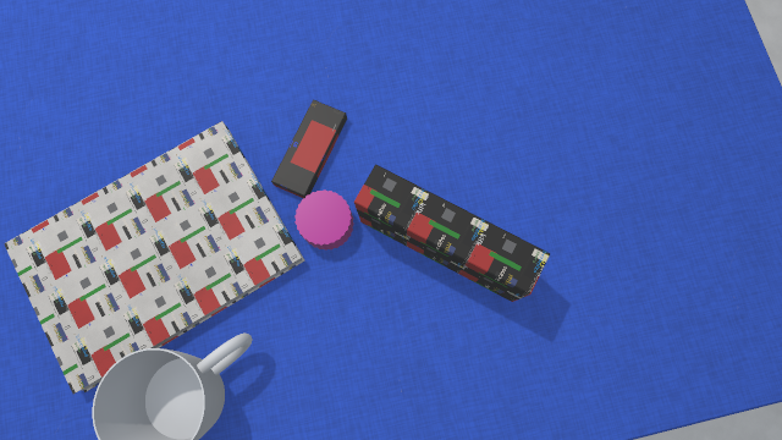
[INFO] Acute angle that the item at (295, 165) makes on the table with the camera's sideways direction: 66°
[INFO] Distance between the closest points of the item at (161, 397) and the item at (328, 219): 9.3 cm
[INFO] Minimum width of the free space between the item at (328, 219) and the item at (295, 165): 0.5 cm
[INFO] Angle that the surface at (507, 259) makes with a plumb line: 90°
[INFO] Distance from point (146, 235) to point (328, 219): 16.8 cm
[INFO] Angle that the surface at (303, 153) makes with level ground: 0°
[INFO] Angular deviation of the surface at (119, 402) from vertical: 6°
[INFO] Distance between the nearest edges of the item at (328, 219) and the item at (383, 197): 0.7 cm
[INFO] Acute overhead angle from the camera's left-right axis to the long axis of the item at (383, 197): 28°
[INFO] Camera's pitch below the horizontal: 77°
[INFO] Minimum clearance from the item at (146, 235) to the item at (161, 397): 1.3 cm
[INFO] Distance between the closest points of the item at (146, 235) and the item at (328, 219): 1.0 cm
